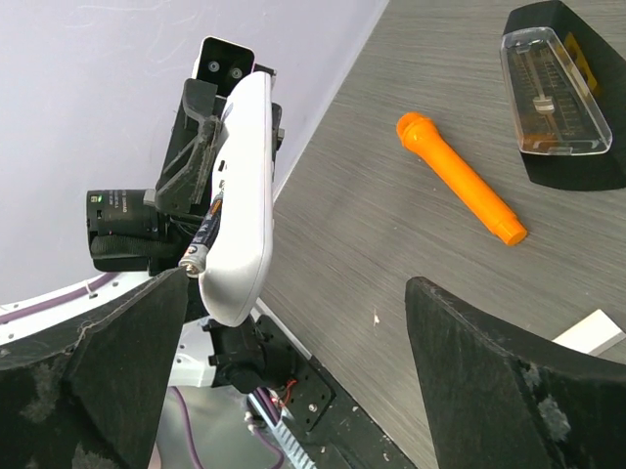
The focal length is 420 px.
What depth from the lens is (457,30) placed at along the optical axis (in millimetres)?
626

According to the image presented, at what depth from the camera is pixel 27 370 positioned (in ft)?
0.21

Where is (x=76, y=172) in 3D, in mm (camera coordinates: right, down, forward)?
(-366, -96, 642)

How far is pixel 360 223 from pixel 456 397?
1.755ft

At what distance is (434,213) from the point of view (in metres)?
0.55

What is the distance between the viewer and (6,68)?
21.47 inches

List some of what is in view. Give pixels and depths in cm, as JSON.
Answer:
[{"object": "remote control", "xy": [245, 186], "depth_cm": 16.0}, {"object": "dark battery", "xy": [203, 234], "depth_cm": 16.4}, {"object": "orange marker", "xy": [461, 176], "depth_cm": 50.7}, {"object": "black metronome-like case", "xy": [560, 98], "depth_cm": 35.3}, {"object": "long white remote", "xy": [590, 331], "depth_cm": 37.5}]

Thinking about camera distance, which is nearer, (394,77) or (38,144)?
(38,144)

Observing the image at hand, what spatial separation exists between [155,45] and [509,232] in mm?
559

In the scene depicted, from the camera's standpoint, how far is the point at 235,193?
16.1cm

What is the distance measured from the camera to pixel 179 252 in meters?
0.37

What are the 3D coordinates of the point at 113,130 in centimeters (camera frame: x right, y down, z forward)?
(-30.9, -16.2, 64.7)

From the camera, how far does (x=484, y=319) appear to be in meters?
0.10

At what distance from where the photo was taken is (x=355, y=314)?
0.58 meters

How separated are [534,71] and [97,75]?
568 millimetres

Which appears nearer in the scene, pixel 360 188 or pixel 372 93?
pixel 360 188

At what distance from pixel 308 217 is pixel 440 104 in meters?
0.27

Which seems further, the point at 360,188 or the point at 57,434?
the point at 360,188
